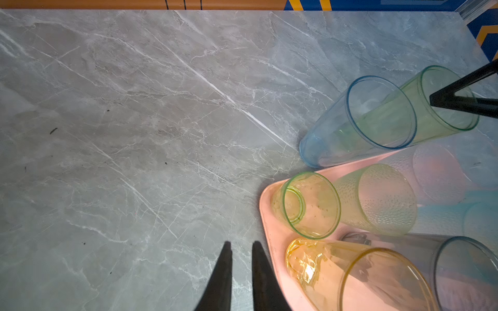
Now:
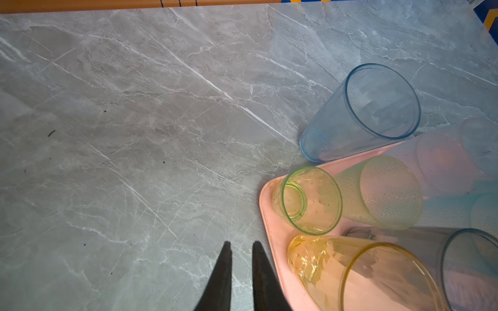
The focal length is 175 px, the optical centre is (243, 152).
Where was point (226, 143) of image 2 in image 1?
[227, 146]
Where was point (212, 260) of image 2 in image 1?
[212, 261]
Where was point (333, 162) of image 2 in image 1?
[331, 168]
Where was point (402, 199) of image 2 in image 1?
[398, 206]
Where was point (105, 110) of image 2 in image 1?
[108, 110]
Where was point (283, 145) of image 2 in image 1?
[283, 150]
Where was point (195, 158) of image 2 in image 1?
[197, 160]
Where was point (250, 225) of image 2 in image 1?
[250, 228]
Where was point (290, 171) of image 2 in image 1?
[290, 175]
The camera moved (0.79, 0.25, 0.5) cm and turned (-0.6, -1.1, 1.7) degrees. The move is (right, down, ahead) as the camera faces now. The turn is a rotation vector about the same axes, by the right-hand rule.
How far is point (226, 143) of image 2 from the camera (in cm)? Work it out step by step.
Match in image 1: (227, 146)
Lens distortion: small
Corrected for the turn = (227, 146) rotated by (0.6, 1.1, -1.7) degrees = (230, 145)
Parallax in x = 230 - 226 = 4 px, too small to triangulate
Estimated depth: about 29.3 cm
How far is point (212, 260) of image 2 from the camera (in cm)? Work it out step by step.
Match in image 1: (212, 261)
Lens distortion: small, but non-square pixels can throw off triangulation
Estimated depth: about 24.5 cm
